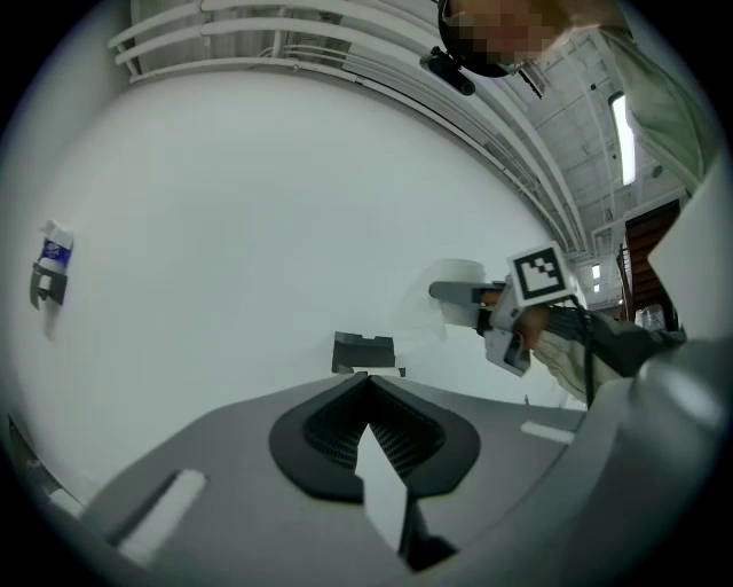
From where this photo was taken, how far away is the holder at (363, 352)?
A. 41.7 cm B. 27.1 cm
A
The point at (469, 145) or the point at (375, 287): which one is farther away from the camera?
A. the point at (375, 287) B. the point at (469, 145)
B
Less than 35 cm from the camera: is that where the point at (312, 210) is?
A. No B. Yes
A
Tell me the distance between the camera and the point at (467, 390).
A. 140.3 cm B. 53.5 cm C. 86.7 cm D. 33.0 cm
B
